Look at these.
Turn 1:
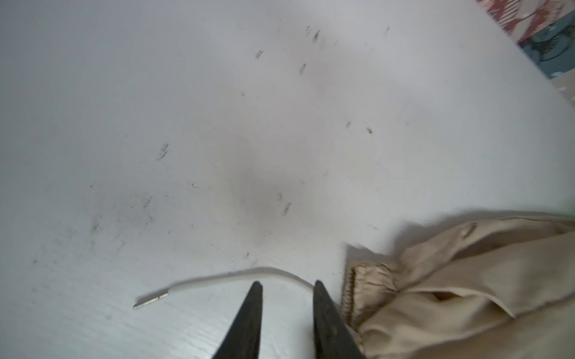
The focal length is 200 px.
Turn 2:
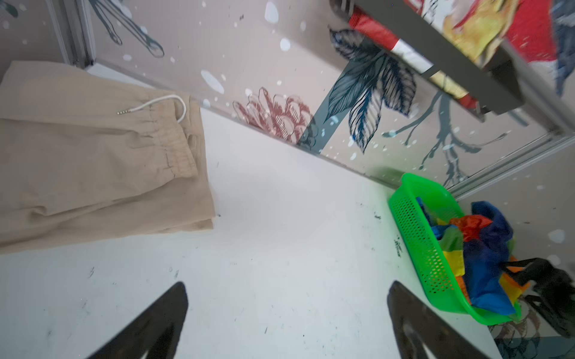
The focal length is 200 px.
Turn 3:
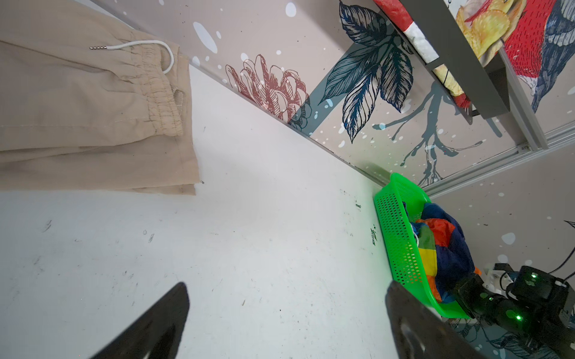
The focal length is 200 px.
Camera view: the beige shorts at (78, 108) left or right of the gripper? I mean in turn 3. left
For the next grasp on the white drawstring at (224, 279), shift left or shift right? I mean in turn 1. left
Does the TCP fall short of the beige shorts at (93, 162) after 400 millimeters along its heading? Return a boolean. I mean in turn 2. false
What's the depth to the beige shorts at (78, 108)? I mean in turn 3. approximately 247 millimeters
